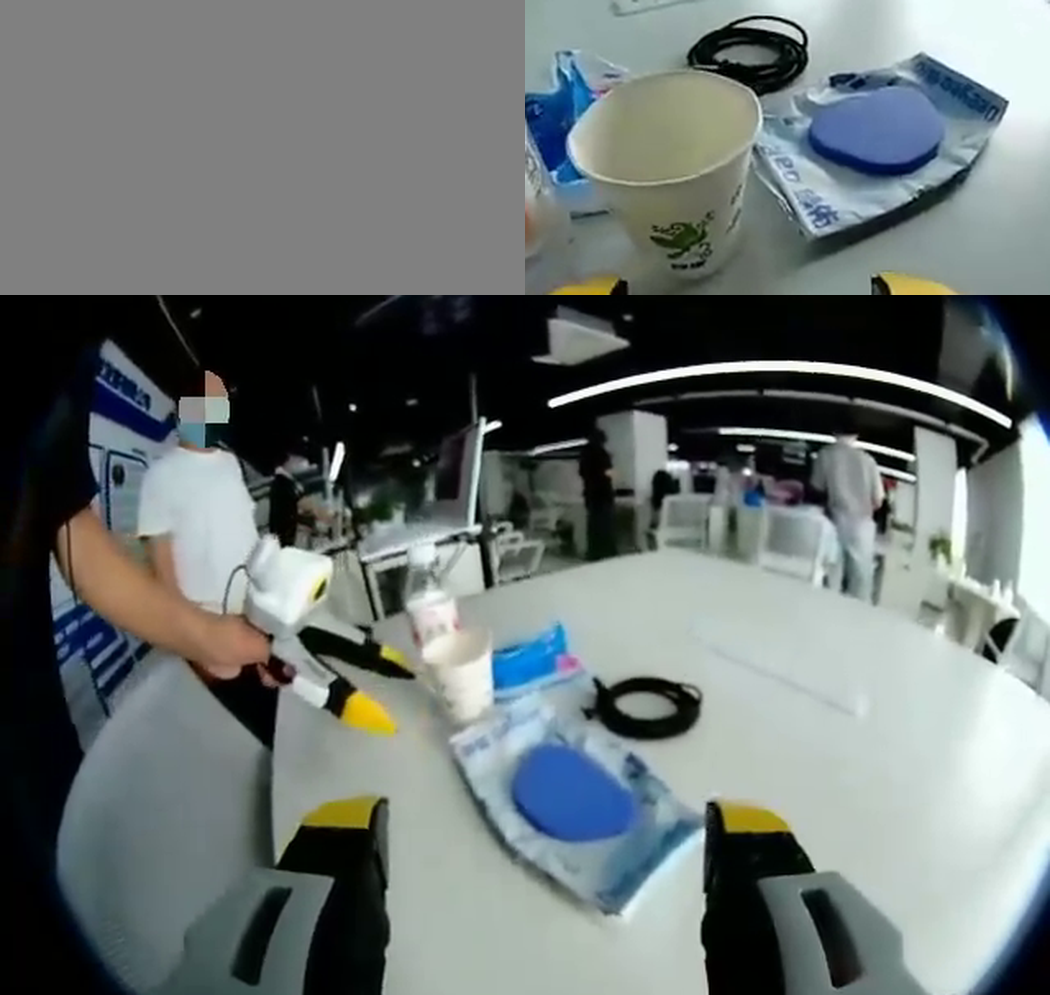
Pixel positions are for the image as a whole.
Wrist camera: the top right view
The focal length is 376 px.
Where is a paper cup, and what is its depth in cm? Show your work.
Location: (667, 166)
Edge pixels: (640, 247), (677, 71)
Size in pixels = sqrt((677 - 640)^2 + (247 - 71)^2) = 180 px
Real size ≈ 7.7 cm
Distance from the camera = focal length * real size / size in pixels = 376 * 7.7 / 180 = 16.1 cm
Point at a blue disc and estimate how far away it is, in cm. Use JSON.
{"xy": [881, 133], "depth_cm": 23.8}
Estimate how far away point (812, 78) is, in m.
0.311
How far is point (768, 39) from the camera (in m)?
0.355
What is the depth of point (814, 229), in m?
0.177
